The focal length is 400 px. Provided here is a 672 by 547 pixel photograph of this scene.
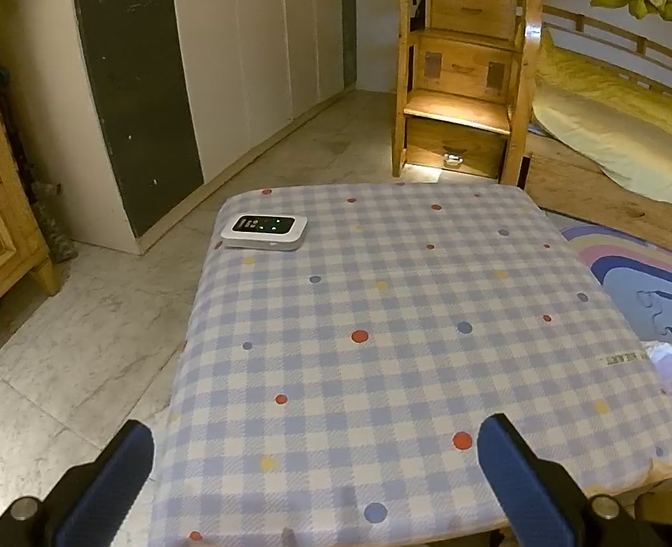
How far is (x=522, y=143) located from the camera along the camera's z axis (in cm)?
130.4

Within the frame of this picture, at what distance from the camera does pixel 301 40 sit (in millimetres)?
1822

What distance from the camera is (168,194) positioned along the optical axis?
125.6cm

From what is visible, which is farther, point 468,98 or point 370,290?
point 468,98

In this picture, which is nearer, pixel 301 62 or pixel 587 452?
pixel 587 452

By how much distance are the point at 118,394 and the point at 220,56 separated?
1194mm

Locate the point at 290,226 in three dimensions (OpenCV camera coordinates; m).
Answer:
(-0.053, -0.055, 0.467)

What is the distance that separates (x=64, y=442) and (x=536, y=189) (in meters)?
1.673

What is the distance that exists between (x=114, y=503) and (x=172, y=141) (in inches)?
52.06

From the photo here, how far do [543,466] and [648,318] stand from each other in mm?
1266

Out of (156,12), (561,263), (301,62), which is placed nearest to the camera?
(561,263)

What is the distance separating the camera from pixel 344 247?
46.2 cm

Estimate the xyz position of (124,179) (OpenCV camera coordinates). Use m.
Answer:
(-0.612, -0.290, 1.048)

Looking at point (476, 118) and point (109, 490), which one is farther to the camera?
point (476, 118)

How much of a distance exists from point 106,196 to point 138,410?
2.207 ft

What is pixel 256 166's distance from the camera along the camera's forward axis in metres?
1.705

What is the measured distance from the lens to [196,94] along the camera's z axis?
1.241 m

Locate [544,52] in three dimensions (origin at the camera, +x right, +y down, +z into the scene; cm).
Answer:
(112.7, -122.0, 173.5)

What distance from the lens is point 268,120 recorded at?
175.1 cm

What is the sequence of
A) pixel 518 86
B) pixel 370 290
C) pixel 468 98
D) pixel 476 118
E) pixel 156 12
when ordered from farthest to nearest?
1. pixel 468 98
2. pixel 476 118
3. pixel 518 86
4. pixel 156 12
5. pixel 370 290

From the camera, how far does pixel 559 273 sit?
0.427 m

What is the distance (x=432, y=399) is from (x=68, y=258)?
1371 mm

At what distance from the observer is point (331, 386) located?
0.312 m
